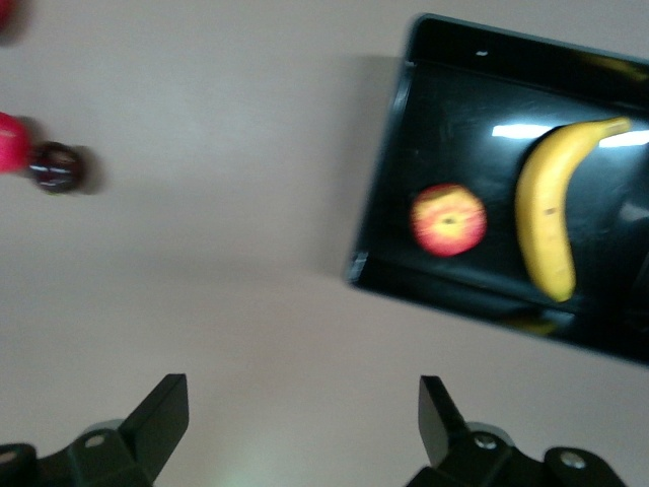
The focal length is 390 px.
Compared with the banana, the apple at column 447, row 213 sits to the left in the photo.
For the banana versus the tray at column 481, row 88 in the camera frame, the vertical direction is down.
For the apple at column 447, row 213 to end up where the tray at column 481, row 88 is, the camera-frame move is 5 cm right, 13 cm up and 3 cm forward.
